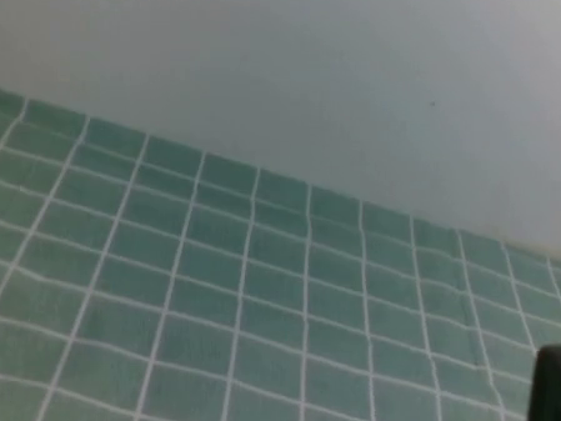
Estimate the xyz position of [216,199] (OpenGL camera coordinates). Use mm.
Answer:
(-51, 9, -604)

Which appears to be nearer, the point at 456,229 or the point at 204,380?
the point at 204,380

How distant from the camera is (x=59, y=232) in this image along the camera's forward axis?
1.676 feet

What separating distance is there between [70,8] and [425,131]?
0.976 ft

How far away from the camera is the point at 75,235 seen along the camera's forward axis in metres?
0.516

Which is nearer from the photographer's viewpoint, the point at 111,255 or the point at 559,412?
the point at 559,412

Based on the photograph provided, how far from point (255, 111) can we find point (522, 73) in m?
0.213

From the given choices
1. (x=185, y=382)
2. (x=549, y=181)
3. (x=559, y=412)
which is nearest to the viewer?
(x=559, y=412)

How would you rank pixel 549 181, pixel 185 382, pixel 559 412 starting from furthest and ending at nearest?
pixel 549 181, pixel 185 382, pixel 559 412

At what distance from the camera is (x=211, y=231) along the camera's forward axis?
571mm

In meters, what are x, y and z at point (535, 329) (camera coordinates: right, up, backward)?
(0.212, -0.099, -0.634)

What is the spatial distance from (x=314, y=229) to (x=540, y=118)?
0.676 feet

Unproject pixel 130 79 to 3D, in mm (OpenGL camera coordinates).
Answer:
(-119, 104, -595)

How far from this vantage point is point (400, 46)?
57.4 centimetres

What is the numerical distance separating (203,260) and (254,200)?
0.095 m

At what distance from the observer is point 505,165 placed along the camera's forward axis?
654 mm

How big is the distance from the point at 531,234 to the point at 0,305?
47.7 centimetres

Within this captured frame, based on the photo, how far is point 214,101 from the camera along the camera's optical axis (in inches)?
24.02

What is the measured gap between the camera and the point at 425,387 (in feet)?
1.742

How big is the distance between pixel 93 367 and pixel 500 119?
1.243 feet

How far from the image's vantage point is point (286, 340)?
0.515 metres

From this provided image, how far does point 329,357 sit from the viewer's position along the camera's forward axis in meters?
0.517
